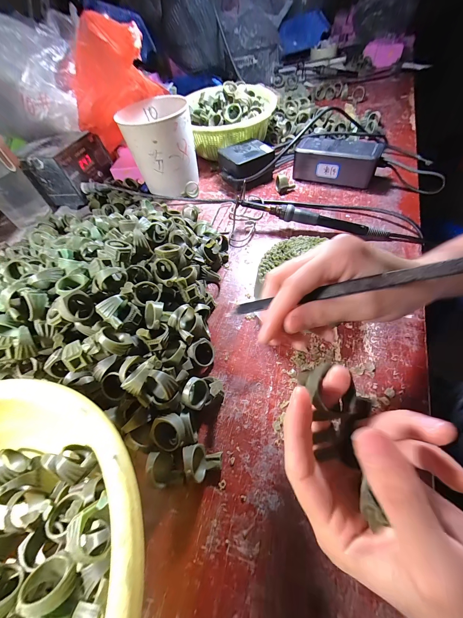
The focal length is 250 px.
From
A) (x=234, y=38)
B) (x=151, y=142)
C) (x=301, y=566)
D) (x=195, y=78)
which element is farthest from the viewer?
(x=234, y=38)

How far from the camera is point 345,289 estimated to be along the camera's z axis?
16.1cm

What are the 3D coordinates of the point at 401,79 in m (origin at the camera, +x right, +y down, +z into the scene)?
(0.462, -0.624, 0.674)

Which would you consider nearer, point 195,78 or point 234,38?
point 195,78

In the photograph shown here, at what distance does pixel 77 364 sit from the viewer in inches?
8.09

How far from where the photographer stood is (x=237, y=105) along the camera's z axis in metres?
0.44

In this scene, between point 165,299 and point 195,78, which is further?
point 195,78

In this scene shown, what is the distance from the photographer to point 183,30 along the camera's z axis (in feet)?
1.65

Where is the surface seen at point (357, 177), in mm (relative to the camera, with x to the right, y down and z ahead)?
(203, -211, 397)

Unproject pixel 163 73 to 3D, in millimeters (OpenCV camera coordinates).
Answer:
(-191, -657, 691)

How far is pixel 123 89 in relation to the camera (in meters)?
0.38

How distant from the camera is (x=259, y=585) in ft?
0.52

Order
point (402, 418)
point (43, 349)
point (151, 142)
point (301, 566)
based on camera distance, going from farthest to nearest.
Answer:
point (151, 142)
point (43, 349)
point (301, 566)
point (402, 418)

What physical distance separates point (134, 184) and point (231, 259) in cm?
28.5

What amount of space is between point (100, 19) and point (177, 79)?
17.75 inches

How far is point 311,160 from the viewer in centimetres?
40.9

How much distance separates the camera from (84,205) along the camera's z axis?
452mm

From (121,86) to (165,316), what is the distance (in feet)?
1.24

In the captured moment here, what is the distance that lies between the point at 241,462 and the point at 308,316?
13.2 cm

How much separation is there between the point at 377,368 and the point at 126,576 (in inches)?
9.02

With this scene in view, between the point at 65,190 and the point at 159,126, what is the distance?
209 mm

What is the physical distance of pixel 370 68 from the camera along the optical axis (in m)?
0.74

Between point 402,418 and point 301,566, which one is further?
point 301,566
